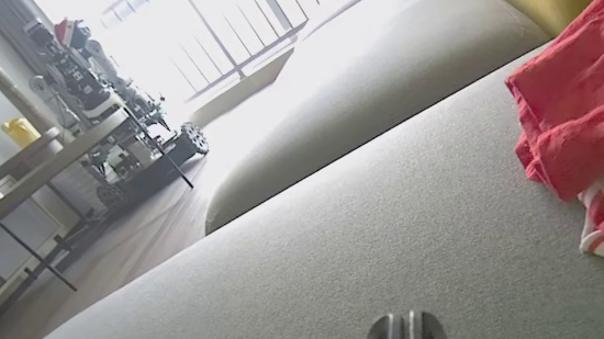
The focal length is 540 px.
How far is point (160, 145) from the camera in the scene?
3338 millimetres

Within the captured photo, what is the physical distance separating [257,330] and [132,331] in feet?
0.582

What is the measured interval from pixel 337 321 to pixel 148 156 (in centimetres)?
321.7

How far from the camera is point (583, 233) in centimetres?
23.1

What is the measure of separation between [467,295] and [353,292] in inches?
3.07

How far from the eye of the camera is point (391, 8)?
47.05 inches

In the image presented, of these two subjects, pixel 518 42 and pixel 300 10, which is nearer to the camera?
pixel 518 42

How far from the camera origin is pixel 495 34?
0.721m

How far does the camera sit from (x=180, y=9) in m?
4.304

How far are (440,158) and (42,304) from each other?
8.807ft

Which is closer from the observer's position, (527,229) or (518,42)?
(527,229)

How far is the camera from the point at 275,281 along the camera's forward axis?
0.375 m

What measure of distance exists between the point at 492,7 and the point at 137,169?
2.758 m

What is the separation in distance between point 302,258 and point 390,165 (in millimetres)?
106

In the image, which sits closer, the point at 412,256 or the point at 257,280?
the point at 412,256

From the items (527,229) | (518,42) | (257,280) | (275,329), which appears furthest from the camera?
(518,42)

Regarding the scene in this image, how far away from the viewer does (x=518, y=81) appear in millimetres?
296

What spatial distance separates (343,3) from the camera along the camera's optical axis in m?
1.926

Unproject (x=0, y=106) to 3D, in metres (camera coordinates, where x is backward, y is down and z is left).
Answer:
(-3.831, -0.351, 1.834)

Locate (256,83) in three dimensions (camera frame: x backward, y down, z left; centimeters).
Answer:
(-423.5, -59.3, 30.8)

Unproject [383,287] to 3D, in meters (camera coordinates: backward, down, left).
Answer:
(-0.291, 0.064, -0.044)

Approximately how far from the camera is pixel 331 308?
305 millimetres

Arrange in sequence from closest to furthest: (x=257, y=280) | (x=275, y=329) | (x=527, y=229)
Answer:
(x=527, y=229) → (x=275, y=329) → (x=257, y=280)
